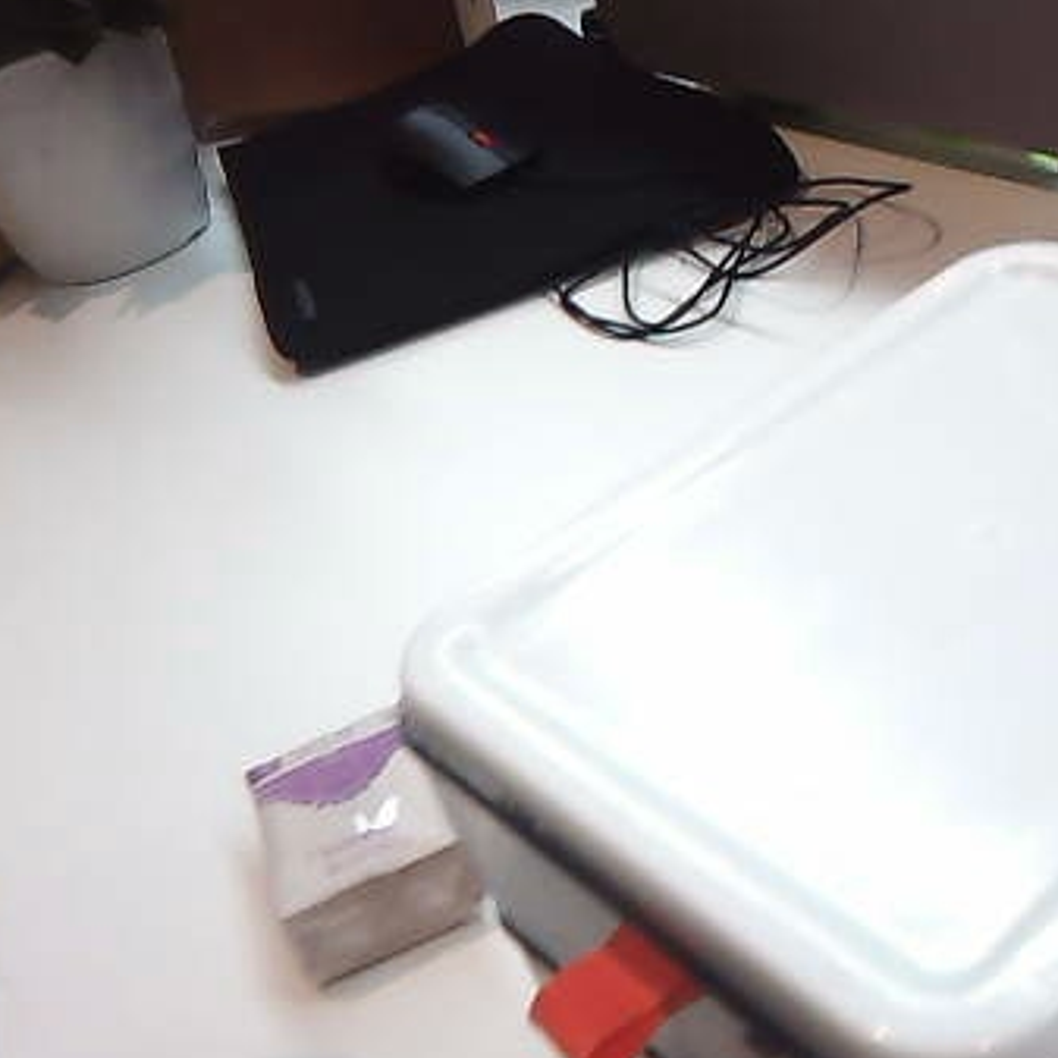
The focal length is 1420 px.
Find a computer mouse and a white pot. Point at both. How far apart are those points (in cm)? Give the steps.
Computer mouse: at (437, 136), depth ~ 80.5 cm
White pot: at (73, 155), depth ~ 81.6 cm
Offset across the image ~ 20.9 cm
Depth offset = 81.6 - 80.5 = 1.1 cm
Distance = sqrt(offset across the image**2 + depth offset**2) = sqrt(20.9**2 + 1.1**2) = 20.9 cm
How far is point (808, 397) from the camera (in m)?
0.274
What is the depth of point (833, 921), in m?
0.174
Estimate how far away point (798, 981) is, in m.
0.168
